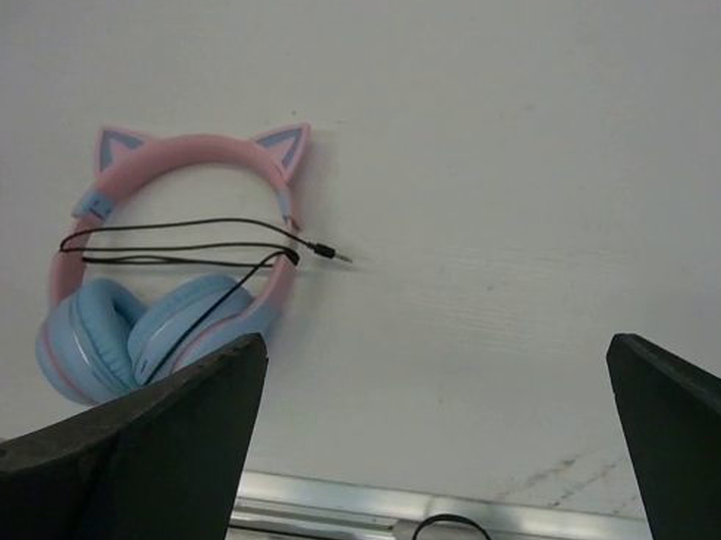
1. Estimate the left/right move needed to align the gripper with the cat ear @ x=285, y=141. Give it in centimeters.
left 11.6 cm
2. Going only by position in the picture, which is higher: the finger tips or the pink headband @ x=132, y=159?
the pink headband @ x=132, y=159
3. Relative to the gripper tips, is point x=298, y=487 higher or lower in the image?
lower
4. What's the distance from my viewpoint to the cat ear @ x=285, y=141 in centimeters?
44.6 cm
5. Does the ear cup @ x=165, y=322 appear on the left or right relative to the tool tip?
left
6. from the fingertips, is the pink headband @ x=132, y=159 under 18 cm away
no
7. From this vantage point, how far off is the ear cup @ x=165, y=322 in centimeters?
35.2 cm
